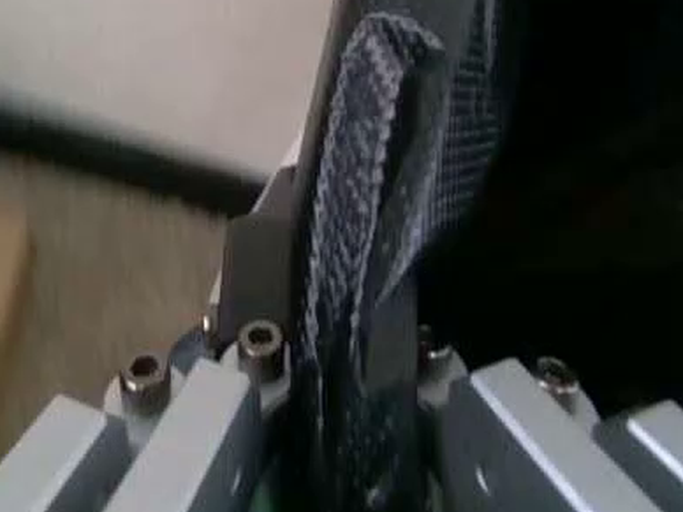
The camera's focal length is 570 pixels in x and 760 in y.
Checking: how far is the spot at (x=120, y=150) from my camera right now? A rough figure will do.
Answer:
Approx. 46 cm.
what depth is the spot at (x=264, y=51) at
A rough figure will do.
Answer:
Approx. 42 cm.
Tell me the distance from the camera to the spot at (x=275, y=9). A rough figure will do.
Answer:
Approx. 40 cm.
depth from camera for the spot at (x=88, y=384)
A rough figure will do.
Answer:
Approx. 40 cm.
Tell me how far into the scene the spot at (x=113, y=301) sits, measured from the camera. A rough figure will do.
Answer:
Approx. 43 cm.
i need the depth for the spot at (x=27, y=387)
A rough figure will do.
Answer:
Approx. 38 cm.
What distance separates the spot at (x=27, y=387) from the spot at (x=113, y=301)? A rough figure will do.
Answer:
Approx. 8 cm.
